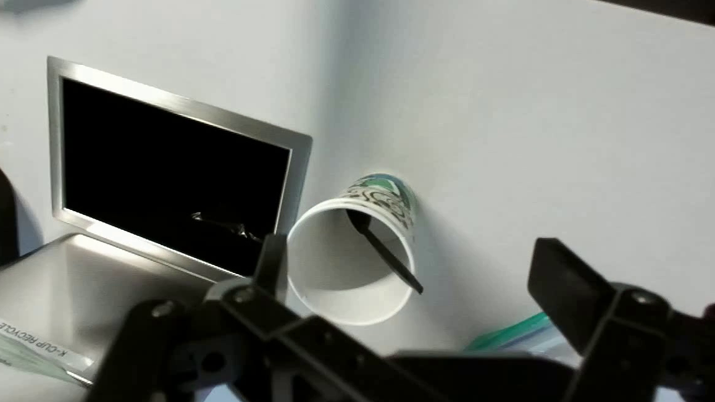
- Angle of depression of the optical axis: 66°
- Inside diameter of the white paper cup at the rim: 8.2 cm
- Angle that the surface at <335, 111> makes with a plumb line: 90°
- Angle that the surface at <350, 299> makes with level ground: 85°
